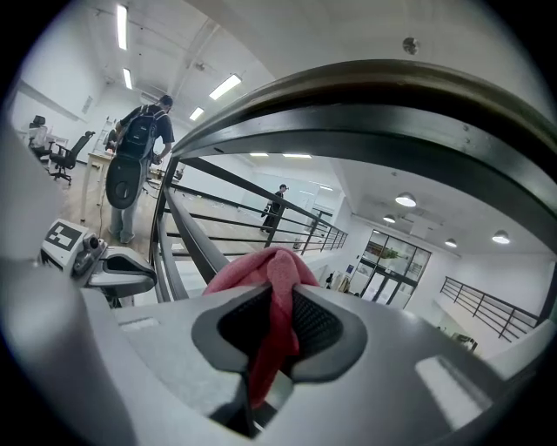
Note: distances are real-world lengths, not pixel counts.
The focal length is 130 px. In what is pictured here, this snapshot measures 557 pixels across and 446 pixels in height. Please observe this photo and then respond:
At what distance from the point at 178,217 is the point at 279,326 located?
1.001 feet

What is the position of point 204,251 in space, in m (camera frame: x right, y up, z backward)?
(-0.121, -0.052, -0.181)

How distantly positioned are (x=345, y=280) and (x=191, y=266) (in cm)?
670.1

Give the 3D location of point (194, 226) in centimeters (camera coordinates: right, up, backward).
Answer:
(-19.2, -1.8, -25.0)

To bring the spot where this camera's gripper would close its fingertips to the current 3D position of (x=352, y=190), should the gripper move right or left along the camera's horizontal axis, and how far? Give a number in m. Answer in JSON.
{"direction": "right", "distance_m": 2.072}

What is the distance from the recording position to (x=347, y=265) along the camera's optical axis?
600.9 centimetres

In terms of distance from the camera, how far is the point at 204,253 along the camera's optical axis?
17.3 centimetres

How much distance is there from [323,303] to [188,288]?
3.479ft

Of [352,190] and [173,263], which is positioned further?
[352,190]

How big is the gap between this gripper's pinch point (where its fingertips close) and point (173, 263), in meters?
0.402

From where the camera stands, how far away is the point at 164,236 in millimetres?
419

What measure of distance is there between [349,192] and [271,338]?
13.164 ft

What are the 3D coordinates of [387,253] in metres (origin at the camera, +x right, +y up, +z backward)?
(5.016, -1.750, -5.238)

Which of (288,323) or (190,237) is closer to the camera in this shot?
(288,323)

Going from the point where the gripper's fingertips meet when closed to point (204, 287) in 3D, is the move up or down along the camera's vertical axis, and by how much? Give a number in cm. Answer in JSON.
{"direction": "down", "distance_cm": 47.9}

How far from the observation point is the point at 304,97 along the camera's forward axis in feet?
0.255

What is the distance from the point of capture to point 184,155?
405 millimetres

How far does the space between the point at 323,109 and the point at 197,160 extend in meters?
0.935

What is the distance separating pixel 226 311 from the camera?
0.233 ft

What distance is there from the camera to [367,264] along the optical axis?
564.4 centimetres

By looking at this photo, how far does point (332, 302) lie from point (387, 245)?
24.073ft

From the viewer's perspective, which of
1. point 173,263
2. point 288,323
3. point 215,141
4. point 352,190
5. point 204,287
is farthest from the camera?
point 352,190

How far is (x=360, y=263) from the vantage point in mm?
5818

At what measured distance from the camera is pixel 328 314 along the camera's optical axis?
0.232 feet

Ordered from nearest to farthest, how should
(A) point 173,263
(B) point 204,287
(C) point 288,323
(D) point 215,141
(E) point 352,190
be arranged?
(C) point 288,323
(D) point 215,141
(A) point 173,263
(B) point 204,287
(E) point 352,190

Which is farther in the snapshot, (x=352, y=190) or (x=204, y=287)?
(x=352, y=190)

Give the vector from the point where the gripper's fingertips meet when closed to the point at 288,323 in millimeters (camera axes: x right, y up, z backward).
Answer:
(11, -40, 9)
